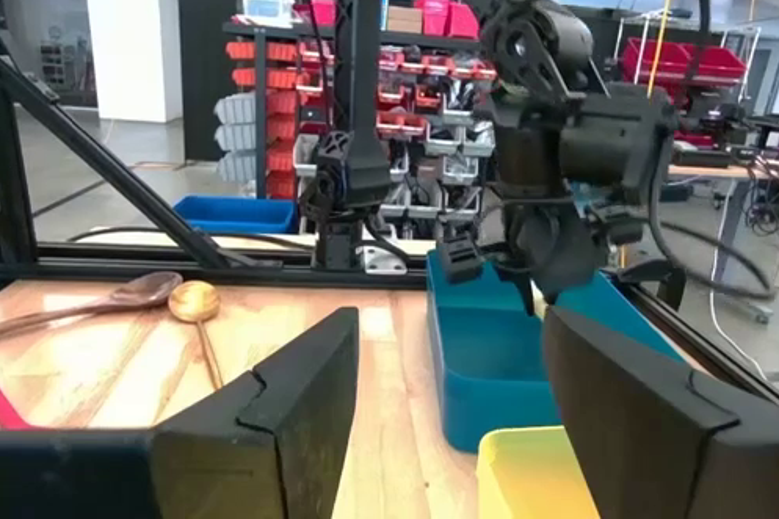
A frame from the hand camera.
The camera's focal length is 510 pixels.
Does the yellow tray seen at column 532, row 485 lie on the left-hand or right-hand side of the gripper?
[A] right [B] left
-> A
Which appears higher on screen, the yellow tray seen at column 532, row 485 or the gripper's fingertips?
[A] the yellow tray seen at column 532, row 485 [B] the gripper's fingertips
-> B
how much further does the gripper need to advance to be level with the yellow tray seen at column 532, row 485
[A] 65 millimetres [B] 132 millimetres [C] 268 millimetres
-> B
